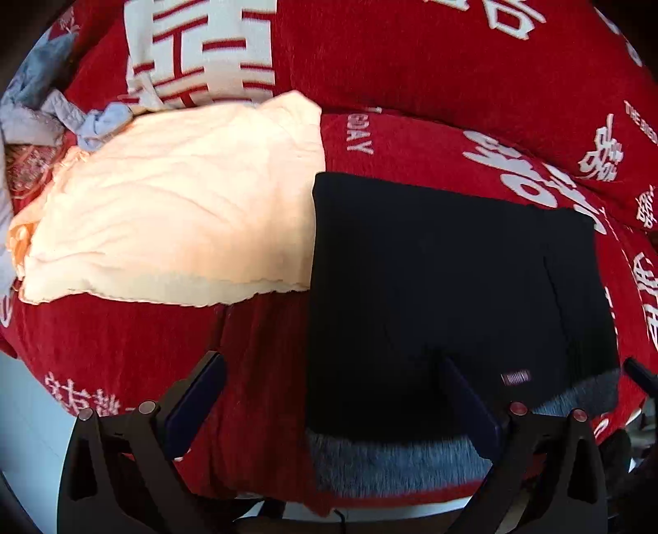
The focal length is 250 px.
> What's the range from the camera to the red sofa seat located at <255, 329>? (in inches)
7.0 inches
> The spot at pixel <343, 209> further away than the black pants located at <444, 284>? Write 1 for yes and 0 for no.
1
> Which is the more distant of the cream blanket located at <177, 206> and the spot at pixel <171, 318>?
the cream blanket located at <177, 206>
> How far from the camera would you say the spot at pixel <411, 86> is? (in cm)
29.3 centimeters
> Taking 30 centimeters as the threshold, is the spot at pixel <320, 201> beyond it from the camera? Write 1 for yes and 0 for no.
0
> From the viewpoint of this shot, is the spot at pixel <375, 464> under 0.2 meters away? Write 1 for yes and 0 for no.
1
